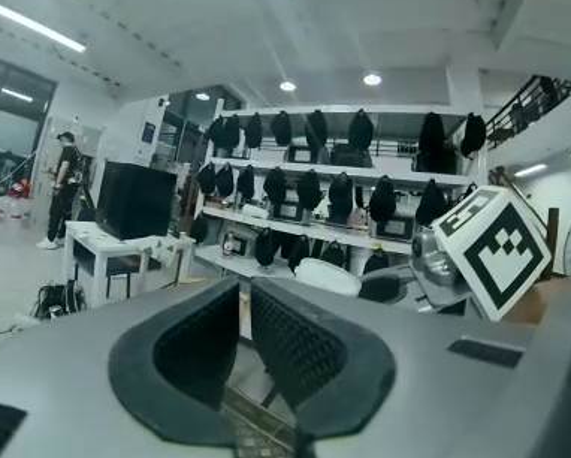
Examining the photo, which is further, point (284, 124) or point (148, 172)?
point (284, 124)

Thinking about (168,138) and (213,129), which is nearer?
(213,129)

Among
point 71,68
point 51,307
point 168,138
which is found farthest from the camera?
point 168,138

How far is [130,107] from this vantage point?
11.238ft

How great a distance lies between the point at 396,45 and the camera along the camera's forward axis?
1689 millimetres

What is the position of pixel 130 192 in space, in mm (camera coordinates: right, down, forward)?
(-904, -178, 1125)

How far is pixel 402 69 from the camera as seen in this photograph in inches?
81.18

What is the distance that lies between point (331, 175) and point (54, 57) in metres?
4.633

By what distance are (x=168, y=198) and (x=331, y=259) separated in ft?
3.731

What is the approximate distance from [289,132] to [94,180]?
12.600 ft

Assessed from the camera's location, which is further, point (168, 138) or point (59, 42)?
point (168, 138)

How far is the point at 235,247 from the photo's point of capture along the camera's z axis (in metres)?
1.860

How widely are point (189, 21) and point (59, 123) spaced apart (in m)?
2.680

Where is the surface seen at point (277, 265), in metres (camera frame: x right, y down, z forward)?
(-0.061, 0.285, 1.800)

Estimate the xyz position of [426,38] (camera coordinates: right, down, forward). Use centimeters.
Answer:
(143.1, -164.4, 150.6)

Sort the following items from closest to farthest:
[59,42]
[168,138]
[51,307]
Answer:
[51,307]
[59,42]
[168,138]

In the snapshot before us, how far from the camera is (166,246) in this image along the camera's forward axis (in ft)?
4.661

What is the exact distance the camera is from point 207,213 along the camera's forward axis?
1741 millimetres

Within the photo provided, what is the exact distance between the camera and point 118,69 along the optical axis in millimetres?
2384

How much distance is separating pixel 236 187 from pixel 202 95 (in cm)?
542.5

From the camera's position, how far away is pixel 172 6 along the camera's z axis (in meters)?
1.280

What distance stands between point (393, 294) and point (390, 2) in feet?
7.205

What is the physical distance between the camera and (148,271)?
251.0 cm
